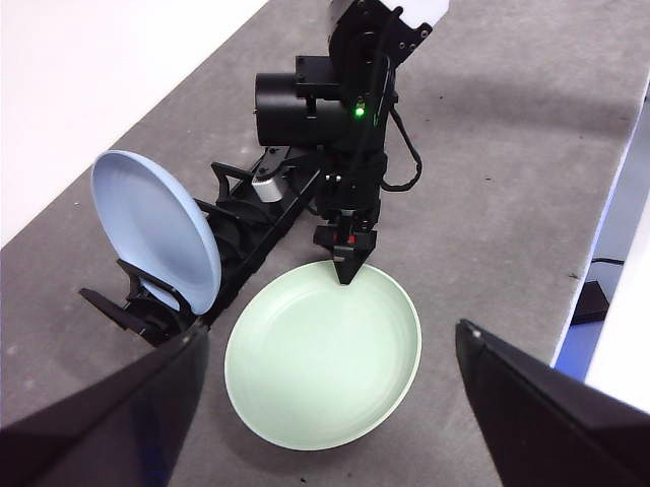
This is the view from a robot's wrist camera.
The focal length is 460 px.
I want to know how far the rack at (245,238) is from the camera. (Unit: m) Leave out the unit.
0.558
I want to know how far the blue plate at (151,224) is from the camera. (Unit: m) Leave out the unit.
0.536
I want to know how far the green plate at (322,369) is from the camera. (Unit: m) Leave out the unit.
0.464
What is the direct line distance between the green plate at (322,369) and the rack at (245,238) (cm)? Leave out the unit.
18.9
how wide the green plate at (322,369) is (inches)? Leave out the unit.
7.9
